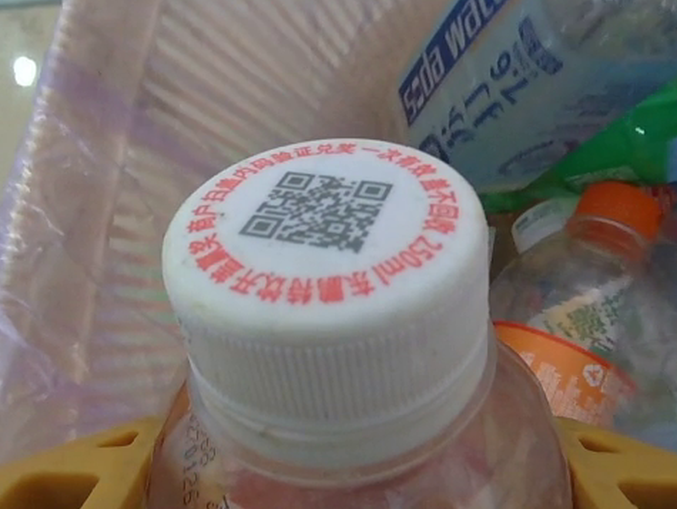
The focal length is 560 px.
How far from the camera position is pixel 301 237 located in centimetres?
6.5

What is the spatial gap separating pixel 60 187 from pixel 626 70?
0.461 ft

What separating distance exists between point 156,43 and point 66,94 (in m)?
0.025

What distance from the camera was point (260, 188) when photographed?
0.075 meters

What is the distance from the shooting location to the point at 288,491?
0.066 metres

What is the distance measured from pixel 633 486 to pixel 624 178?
16.8 cm

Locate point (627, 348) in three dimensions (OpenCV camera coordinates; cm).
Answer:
(9.1, 3.0, 17.4)

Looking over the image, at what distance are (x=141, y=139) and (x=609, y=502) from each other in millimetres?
116

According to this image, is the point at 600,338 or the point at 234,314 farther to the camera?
the point at 600,338

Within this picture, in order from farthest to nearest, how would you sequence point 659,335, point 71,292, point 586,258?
point 586,258
point 659,335
point 71,292

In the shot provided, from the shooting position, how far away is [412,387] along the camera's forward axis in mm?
62

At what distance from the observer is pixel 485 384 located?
72 millimetres

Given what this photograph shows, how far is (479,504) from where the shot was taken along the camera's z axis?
66 mm

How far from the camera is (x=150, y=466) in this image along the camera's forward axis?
0.077 metres

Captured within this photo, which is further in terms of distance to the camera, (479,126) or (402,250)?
(479,126)

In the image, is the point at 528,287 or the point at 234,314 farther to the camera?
the point at 528,287

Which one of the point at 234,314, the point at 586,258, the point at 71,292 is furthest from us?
the point at 586,258

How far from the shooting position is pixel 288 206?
0.071 metres

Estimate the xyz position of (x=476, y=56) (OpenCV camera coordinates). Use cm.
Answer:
(4.2, -6.0, 16.6)

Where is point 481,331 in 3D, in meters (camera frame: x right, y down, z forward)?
(0.017, 0.009, 0.068)

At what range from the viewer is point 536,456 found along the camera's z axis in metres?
0.072

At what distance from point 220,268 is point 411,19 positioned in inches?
5.63

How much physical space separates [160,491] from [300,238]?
0.038m
